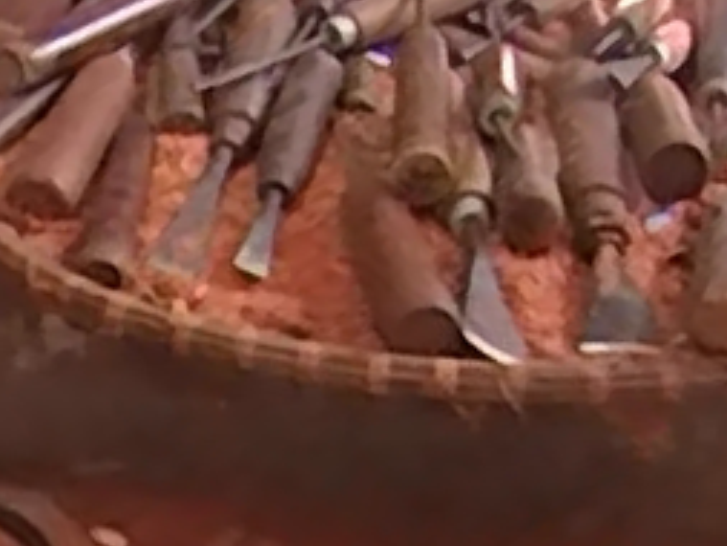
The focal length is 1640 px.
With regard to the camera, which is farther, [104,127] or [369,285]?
[104,127]

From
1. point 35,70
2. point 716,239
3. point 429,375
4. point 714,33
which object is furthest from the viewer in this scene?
point 714,33

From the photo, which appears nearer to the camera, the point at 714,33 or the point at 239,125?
the point at 239,125

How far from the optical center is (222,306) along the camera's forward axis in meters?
0.595

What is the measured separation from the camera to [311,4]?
74.0 centimetres

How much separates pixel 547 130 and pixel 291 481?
177mm

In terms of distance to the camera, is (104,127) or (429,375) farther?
(104,127)

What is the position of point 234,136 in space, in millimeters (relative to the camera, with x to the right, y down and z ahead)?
(-53, -55, 665)

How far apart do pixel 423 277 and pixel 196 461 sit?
148mm

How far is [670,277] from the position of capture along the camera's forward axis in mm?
587

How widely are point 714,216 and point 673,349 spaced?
8.0 centimetres

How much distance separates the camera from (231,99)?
68.2 cm

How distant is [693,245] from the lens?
0.598 meters

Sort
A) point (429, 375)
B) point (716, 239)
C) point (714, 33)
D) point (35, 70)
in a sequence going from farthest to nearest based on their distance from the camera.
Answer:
point (714, 33) > point (35, 70) > point (716, 239) > point (429, 375)

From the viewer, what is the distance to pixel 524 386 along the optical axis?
1.773 ft

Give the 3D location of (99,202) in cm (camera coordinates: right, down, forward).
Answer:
(-10.1, -2.7, 62.2)

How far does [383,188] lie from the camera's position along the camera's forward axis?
0.595 m

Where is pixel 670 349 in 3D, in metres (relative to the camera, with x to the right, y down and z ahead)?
(0.102, 0.025, 0.550)

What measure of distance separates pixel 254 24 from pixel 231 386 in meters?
0.176

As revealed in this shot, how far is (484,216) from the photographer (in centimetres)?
61.1

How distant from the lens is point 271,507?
2.092ft

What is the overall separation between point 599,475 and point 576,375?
4.62 inches

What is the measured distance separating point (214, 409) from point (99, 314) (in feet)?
0.300
